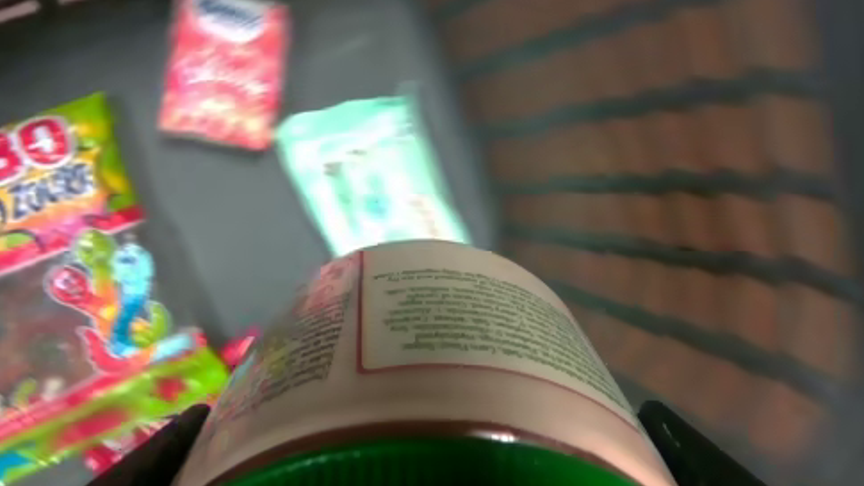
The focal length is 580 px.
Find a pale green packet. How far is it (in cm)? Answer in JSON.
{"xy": [373, 177], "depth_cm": 32.5}
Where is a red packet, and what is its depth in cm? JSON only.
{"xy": [227, 68], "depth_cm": 28.2}
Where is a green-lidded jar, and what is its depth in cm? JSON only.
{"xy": [426, 346], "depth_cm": 7.2}
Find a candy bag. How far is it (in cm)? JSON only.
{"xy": [9, 266], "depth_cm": 25.7}
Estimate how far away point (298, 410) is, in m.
0.064
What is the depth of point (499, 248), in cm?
37.2
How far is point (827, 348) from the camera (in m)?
0.198
